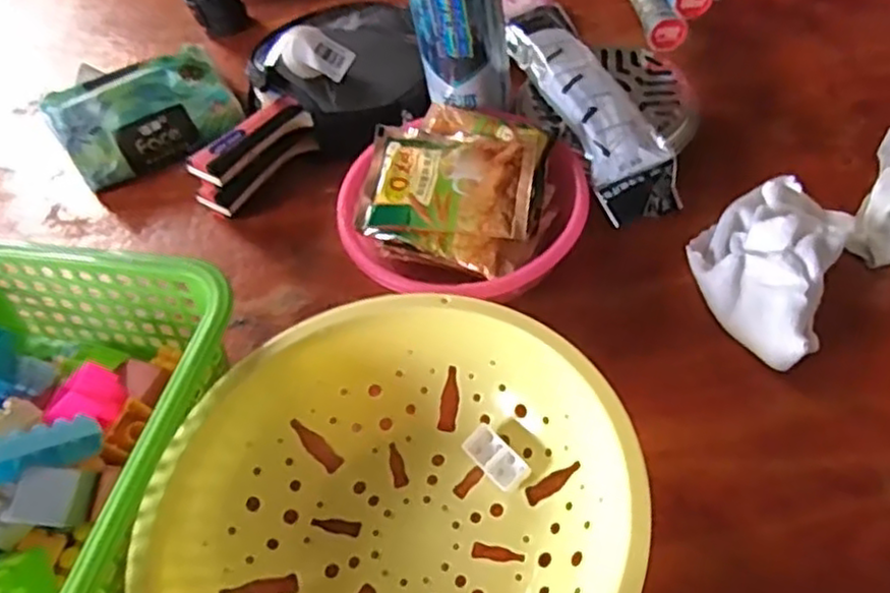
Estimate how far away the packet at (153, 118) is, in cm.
59.2
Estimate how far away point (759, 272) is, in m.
0.47
